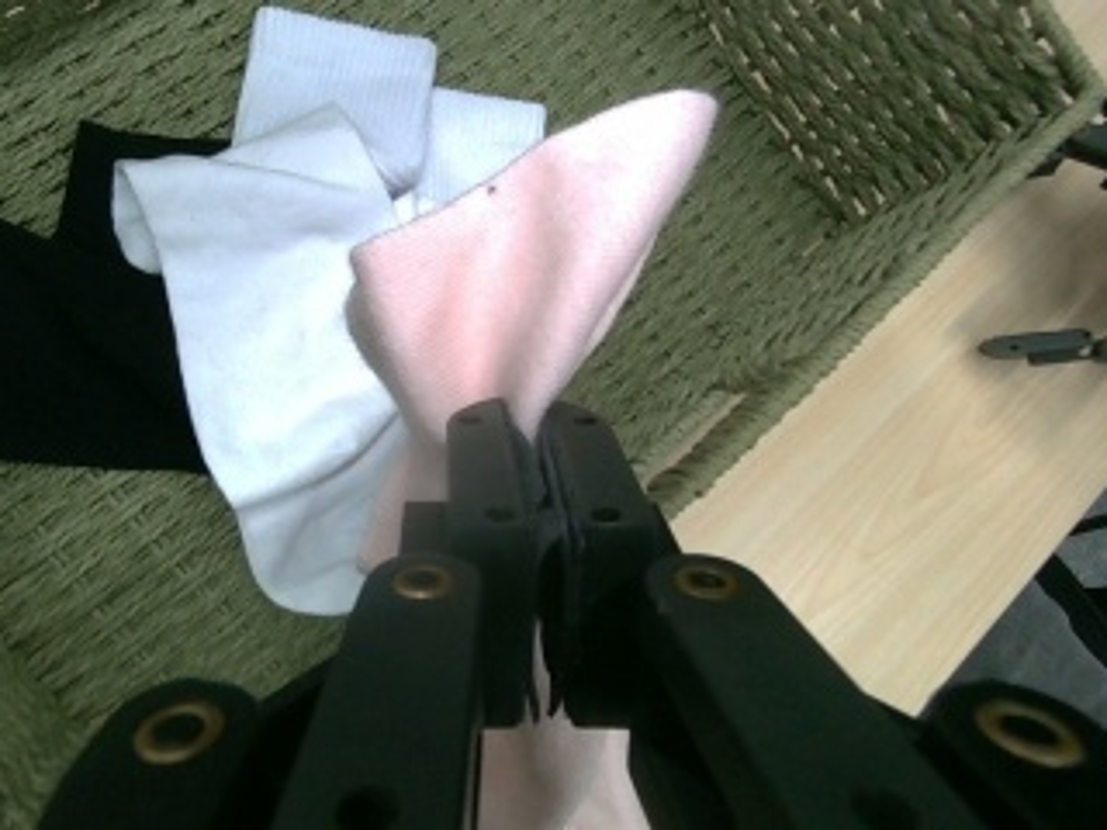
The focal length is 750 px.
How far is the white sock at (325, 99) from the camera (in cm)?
27.8
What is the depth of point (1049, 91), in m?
0.25
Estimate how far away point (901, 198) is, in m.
0.31
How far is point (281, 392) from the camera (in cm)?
23.8
